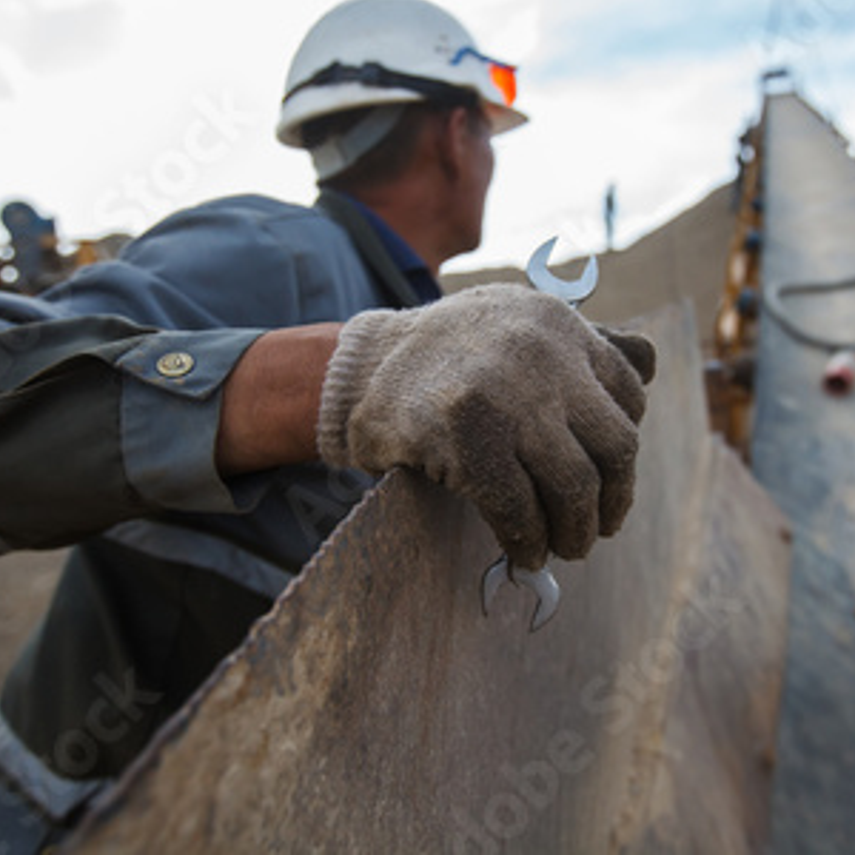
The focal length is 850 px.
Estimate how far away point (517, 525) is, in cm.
38.3
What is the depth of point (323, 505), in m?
0.60
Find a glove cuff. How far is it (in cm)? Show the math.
Position in the image: (351, 380)
Edges: (326, 463), (374, 312)
Apparent span = √((374 - 326)² + (463 - 312)²) = 158 px
Actual span ≈ 7.8 cm
Depth = focal length · actual span / apparent span = 850 · 7.8 / 158 = 42.0 cm
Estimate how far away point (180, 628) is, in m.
0.62
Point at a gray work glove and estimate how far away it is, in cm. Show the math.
Position in the image: (497, 411)
Edges: (332, 357), (634, 454)
Apparent span = √((634 - 332)² + (454 - 357)²) = 317 px
Actual span ≈ 14.6 cm
Depth = focal length · actual span / apparent span = 850 · 14.6 / 317 = 39.1 cm
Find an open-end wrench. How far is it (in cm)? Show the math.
Position in the image: (503, 562)
Edges: (531, 631), (557, 237)
Apparent span = √((557 - 531)² + (631 - 237)²) = 395 px
Actual span ≈ 20.5 cm
Depth = focal length · actual span / apparent span = 850 · 20.5 / 395 = 44.1 cm
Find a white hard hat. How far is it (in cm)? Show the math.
Position in the image: (389, 66)
Edges: (289, 75), (511, 66)
Apparent span = √((511 - 289)² + (75 - 66)²) = 222 px
Actual span ≈ 24.4 cm
Depth = focal length · actual span / apparent span = 850 · 24.4 / 222 = 93.4 cm
